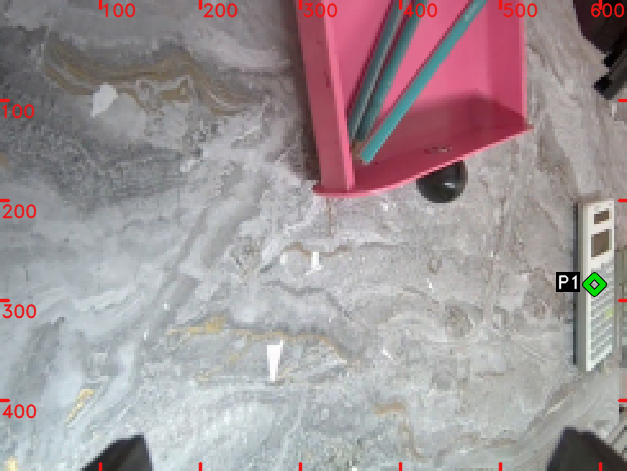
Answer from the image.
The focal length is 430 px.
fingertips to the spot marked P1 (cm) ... 44.9
